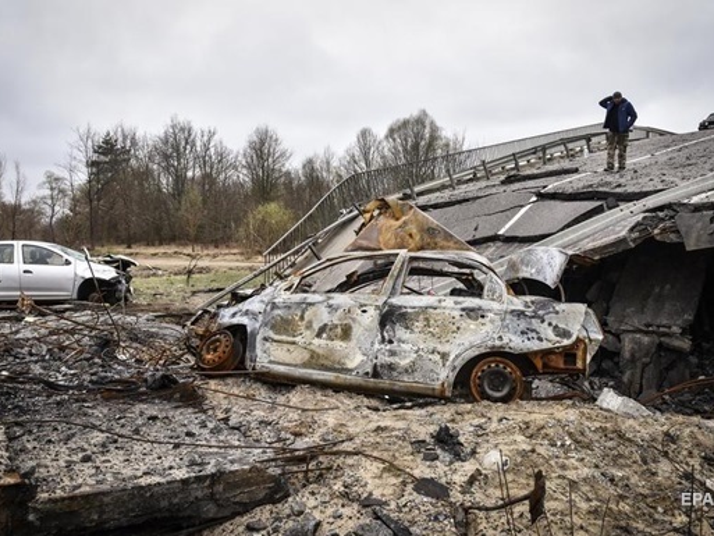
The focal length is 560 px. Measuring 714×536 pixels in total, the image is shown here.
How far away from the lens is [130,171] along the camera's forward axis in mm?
46148

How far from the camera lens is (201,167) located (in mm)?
51429

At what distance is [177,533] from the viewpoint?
340 cm

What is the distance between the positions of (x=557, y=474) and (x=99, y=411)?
3.76m

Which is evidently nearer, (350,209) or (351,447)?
(351,447)

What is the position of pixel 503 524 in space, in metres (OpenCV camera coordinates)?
(0.88, 1.54, 3.36)

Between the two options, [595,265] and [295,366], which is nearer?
[295,366]

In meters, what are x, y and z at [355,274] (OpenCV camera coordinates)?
(-0.02, 0.08, 6.59)

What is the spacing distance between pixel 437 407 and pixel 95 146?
45.2 meters

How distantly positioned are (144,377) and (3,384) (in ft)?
4.23

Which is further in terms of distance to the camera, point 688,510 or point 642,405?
point 642,405

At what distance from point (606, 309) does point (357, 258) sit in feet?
13.0

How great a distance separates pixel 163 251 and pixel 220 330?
1391 inches

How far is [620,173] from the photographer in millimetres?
13063

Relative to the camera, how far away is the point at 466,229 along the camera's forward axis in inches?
462

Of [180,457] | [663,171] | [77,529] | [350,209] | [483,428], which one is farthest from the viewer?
[350,209]

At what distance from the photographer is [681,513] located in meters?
3.68

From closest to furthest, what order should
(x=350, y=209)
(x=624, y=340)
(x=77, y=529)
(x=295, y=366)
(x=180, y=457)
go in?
(x=77, y=529) → (x=180, y=457) → (x=295, y=366) → (x=624, y=340) → (x=350, y=209)

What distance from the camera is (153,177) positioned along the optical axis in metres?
48.8

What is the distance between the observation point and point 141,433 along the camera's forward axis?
14.1ft

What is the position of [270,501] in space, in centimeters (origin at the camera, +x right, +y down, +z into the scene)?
(-56, 151, 360)

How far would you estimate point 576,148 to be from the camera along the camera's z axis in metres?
20.0

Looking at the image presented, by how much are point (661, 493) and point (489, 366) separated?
1844 millimetres
